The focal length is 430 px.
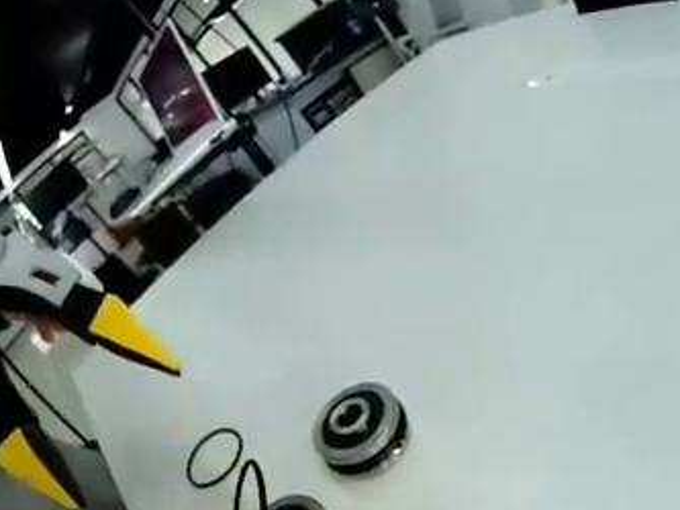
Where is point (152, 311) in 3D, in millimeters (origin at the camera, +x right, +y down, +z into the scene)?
(-241, 70, 515)

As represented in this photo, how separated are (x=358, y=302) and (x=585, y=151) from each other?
0.700 feet

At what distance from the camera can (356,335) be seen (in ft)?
0.856

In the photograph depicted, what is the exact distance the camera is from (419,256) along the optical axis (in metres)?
0.296

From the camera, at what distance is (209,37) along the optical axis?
3872mm

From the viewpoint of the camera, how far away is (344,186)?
0.493 metres

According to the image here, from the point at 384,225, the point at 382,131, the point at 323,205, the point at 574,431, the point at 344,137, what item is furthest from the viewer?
the point at 344,137

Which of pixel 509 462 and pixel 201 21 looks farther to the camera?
pixel 201 21

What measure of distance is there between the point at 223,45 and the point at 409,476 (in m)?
4.488

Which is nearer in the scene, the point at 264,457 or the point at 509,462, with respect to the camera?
the point at 509,462

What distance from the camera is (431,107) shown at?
579 millimetres

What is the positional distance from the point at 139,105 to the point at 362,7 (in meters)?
3.836

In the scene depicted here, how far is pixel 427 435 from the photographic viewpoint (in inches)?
6.91

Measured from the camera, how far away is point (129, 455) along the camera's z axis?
27.4 cm

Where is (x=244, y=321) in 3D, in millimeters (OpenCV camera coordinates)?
(-80, 56, 353)

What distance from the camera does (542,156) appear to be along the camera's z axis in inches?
12.47

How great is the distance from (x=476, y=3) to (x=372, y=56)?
68.8 centimetres

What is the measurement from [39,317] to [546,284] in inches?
10.66

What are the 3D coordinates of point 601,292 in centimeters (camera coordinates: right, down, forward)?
(13.1, 1.3, 18.5)

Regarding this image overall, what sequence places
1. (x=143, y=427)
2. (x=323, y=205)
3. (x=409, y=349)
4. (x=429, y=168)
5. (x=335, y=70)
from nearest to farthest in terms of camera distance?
(x=409, y=349)
(x=143, y=427)
(x=429, y=168)
(x=323, y=205)
(x=335, y=70)

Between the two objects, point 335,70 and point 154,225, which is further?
point 154,225

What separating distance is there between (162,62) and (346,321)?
0.749 meters

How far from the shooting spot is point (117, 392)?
14.72 inches
